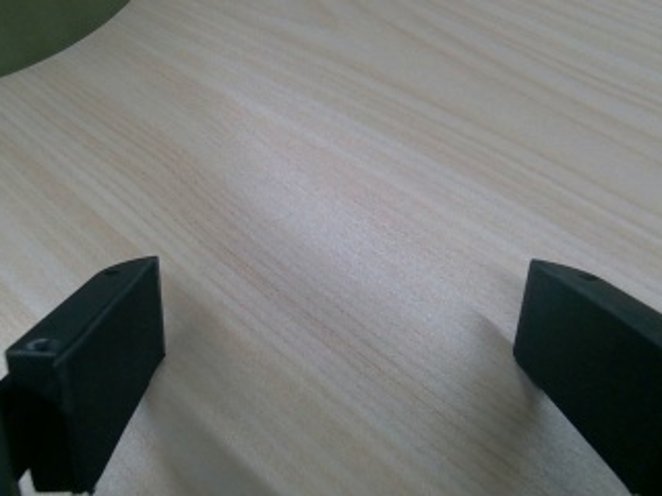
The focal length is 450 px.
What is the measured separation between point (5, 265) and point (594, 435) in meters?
0.134

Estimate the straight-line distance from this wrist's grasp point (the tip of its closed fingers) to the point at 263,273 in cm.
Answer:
1.7

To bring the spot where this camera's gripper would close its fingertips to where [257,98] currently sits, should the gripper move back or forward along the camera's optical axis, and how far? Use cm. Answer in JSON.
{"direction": "forward", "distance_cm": 3.0}

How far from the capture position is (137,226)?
4.64 inches

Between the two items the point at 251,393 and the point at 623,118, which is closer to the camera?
the point at 251,393

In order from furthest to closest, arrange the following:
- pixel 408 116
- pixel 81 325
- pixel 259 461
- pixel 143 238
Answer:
1. pixel 408 116
2. pixel 143 238
3. pixel 259 461
4. pixel 81 325

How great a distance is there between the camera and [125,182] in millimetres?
124

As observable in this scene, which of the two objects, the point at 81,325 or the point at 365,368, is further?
the point at 365,368

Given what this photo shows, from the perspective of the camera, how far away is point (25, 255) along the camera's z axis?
0.366 feet

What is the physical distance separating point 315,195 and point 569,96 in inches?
3.61

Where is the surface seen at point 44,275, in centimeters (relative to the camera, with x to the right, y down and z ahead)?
(-7.3, 0.7, 10.9)

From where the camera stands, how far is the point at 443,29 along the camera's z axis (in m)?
0.164

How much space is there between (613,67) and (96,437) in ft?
0.602

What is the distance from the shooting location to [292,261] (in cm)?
11.6

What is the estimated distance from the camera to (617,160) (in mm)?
139

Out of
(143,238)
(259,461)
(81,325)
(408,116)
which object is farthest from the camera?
(408,116)

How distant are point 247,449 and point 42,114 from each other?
0.392 feet

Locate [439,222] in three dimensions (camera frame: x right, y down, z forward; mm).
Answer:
(29, -7, 125)

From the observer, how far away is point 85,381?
0.061m

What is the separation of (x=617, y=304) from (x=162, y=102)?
0.430 feet

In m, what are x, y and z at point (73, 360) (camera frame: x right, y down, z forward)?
(-0.035, 0.015, 0.057)

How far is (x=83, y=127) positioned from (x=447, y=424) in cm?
13.1

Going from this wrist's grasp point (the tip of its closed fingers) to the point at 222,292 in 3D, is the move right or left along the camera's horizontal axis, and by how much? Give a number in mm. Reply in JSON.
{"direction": "left", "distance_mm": 27}

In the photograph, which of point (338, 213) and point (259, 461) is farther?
point (338, 213)

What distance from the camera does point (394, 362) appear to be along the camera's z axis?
4.15 inches

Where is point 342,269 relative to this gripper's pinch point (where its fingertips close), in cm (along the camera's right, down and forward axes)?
(0.3, -0.1, 0.3)

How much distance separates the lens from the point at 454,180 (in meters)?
0.132
